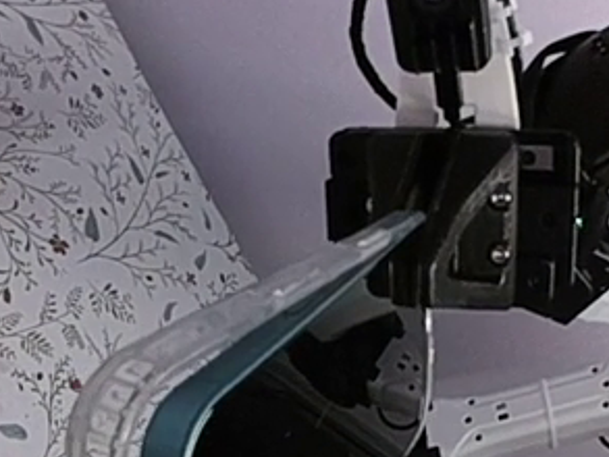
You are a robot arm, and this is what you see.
The surface at (267,187) and the surface at (169,28) are 22.3 cm apart.
Seen from the camera, the surface at (246,102) lies at a depth of 79.3 cm.
The z-distance from the camera to the surface at (100,358) is 51.7 cm.
The range from the camera to the surface at (510,19) is 25.9 cm.
The depth of the surface at (169,28) is 80.4 cm.
Out of the surface at (412,46) and the surface at (267,187), the one further from the camera is the surface at (267,187).
The range from the camera to the surface at (456,1) is 23.8 cm.
